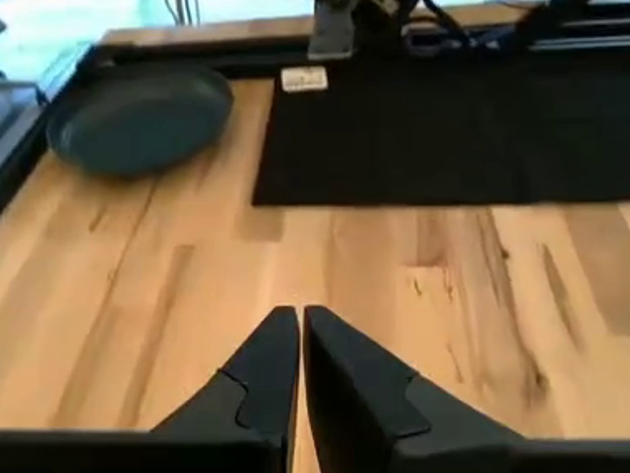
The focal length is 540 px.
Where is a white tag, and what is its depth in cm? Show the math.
Position in the image: (301, 78)
Endpoints: (281, 79), (326, 79)
Apparent size = 326 - 281 = 45 px
True size ≈ 5.3 cm
Distance = focal length * true size / apparent size = 540 * 5.3 / 45 = 63.6 cm
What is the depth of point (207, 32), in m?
0.749
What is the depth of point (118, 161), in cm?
52.6
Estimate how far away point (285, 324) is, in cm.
9.5
